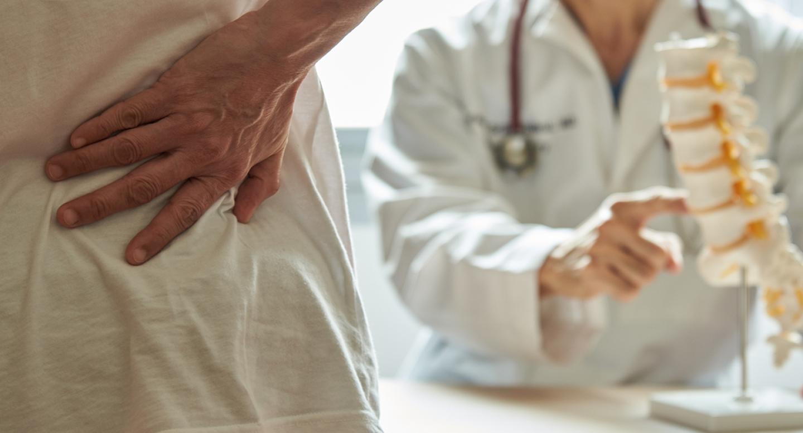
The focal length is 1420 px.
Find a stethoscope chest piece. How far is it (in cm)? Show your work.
Location: (516, 154)
Edges: (493, 145), (536, 161)
Apparent size = sqrt((536 - 493)^2 + (161 - 145)^2) = 46 px
Real size ≈ 5.5 cm
Depth = focal length * real size / apparent size = 1420 * 5.5 / 46 = 169.8 cm
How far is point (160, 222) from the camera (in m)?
0.733
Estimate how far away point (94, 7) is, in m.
0.732
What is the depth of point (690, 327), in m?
1.622
